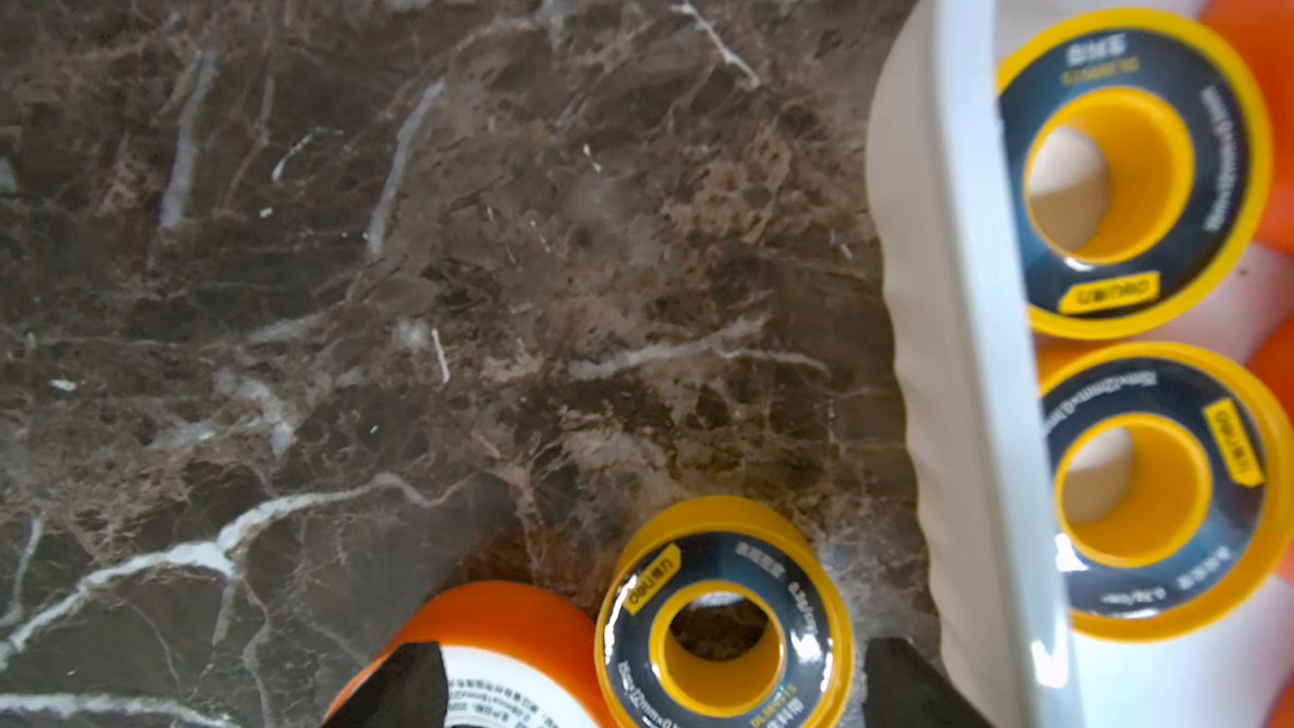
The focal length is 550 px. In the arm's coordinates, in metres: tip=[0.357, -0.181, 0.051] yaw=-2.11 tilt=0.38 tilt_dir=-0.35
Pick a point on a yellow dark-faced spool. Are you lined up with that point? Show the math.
Yellow dark-faced spool: at (724, 634)
Going straight down, the gripper lands at: (659, 594)
Gap right in the image ≈ 0.015 m
Gap up in the image ≈ -0.019 m
Image right, in the arm's axes = (cos(yaw), sin(yaw)) = (cos(-2.11), sin(-2.11)) = (-0.513, -0.858)
Image up, in the arm's axes = (-sin(yaw), cos(yaw)) = (0.858, -0.513)
Move = gap right * image right + gap up * image up = 0.015 * (-0.513, -0.858) + (-0.019) * (0.858, -0.513) = (-0.024, -0.003) m
Goal = tip + move = (0.357, -0.181) + (-0.024, -0.003) = (0.333, -0.184) m
Distance to move = sqrt((-0.024)^2 + (-0.003)^2) = 0.024 m
Lined up (within 0.02 m)? 0.024 >= 0.02, so no
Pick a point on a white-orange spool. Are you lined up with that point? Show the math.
White-orange spool: at (520, 713)
Going straight down, the gripper lands at: (659, 594)
Gap right in the image ≈ -0.030 m
Gap up in the image ≈ -0.025 m
Image right, in the arm's axes = (cos(yaw), sin(yaw)) = (cos(-2.11), sin(-2.11)) = (-0.513, -0.858)
Image up, in the arm's axes = (-sin(yaw), cos(yaw)) = (0.858, -0.513)
Move = gap right * image right + gap up * image up = -0.030 * (-0.513, -0.858) + (-0.025) * (0.858, -0.513) = (-0.006, 0.039) m
Goal = tip + move = (0.357, -0.181) + (-0.006, 0.039) = (0.351, -0.142) m
Distance to move = sqrt((-0.006)^2 + 0.039^2) = 0.039 m
Lined up (within 0.02 m)? 0.039 >= 0.02, so no
